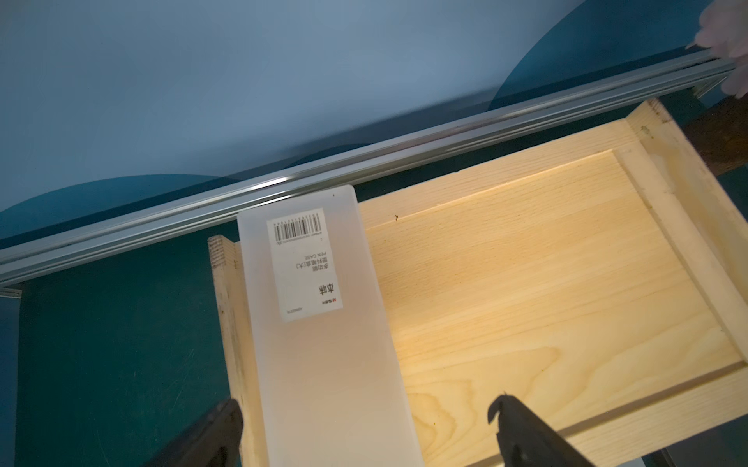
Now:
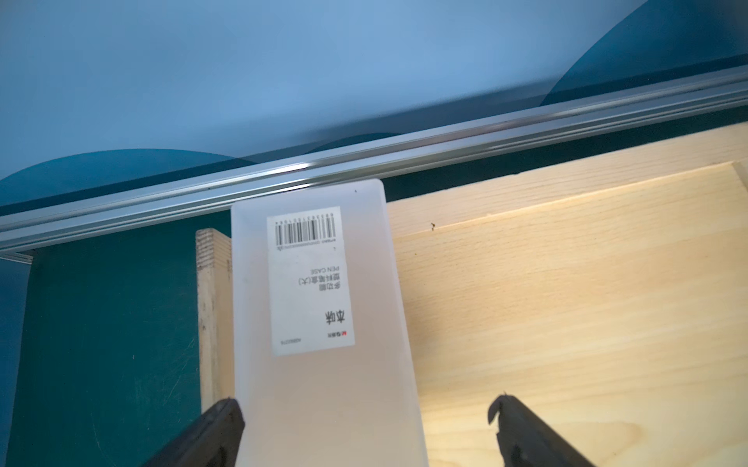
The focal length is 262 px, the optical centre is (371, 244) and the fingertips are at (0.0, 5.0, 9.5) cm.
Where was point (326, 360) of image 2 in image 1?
[322, 321]
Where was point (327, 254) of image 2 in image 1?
[316, 244]
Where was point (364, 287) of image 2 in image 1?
[346, 265]
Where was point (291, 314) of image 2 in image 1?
[293, 290]
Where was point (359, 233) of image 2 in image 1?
[339, 226]
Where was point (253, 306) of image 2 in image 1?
[263, 286]
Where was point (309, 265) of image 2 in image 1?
[303, 253]
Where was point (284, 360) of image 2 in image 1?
[290, 325]
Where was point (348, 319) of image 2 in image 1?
[336, 289]
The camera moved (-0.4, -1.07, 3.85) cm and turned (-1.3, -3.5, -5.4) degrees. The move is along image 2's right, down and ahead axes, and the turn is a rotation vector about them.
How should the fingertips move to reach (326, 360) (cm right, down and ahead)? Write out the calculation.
Match in image 1: (322, 321)
Lens distortion: small
Without the rotation = (322, 321) rotated by (1.3, 3.5, 5.4) degrees = (332, 310)
Disparity in y = 310 - 360 = -50 px
Pixels from centre = 310 - 244 = 66 px
Depth = (focal length * move down - pixels from centre * move ahead) / disparity = (262 * (-1.07) - 66 * 3.85) / (-50) = (-280.34 - 254.1) / (-50) = -534.44 / (-50) = 10.7 cm
Right of the camera: about -1.8 cm
Down from the camera: about 4.4 cm
Offset = (right, down, depth) - fingertips = (-1.8, 4.4, 10.7) - (0.0, 5.0, 9.5) = (-1.8, -0.6, 1.2) cm
Would closing now pinch that exact spot? maybe
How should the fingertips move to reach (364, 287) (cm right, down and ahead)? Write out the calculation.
Match in image 1: (346, 265)
Lens distortion: small
Without the rotation = (346, 265) rotated by (1.3, 3.5, 5.4) degrees = (361, 257)
Disparity in y = 257 - 287 = -30 px
Pixels from centre = 257 - 244 = 13 px
Depth = (focal length * move down - pixels from centre * move ahead) / disparity = (262 * (-1.07) - 13 * 3.85) / (-30) = (-280.34 - 50.05) / (-30) = -330.39 / (-30) = 11.0 cm
Right of the camera = (x - centre x) * depth / focal length = (364 - 371) * 11.0 / 262 = -0.3 cm
Down from the camera = (y - centre y) * depth / focal length = (287 - 244) * 11.0 / 262 = 1.8 cm
Offset = (right, down, depth) - fingertips = (-0.3, 1.8, 11.0) - (0.0, 5.0, 9.5) = (-0.3, -3.2, 1.5) cm
Would closing now pinch that exact spot? no
